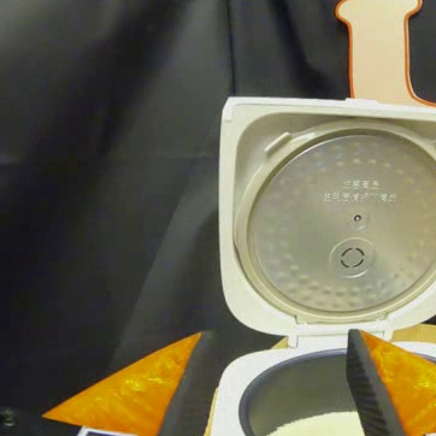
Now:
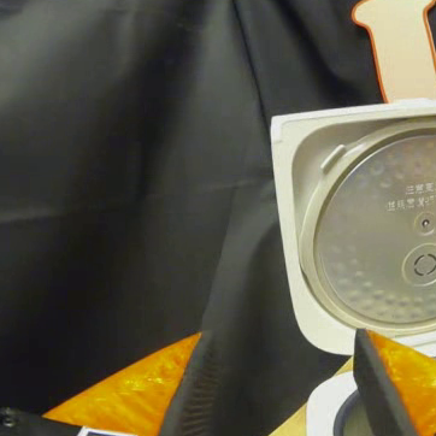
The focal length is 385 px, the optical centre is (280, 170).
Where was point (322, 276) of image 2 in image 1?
[253, 254]
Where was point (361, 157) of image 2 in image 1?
[304, 147]
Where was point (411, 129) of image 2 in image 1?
[356, 127]
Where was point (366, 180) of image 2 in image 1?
[306, 169]
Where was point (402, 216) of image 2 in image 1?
[335, 208]
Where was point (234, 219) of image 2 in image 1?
[188, 190]
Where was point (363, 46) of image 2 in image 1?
[341, 41]
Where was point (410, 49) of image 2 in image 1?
[385, 52]
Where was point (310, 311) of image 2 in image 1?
[237, 286]
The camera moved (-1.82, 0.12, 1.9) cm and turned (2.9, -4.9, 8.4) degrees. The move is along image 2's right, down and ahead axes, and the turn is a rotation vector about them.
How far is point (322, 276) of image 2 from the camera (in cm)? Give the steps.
In image 1: (253, 254)
Lens distortion: too large to triangulate
Depth: about 31.0 cm
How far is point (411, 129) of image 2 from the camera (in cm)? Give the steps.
In image 1: (356, 127)
Lens distortion: too large to triangulate
Depth: about 28.5 cm
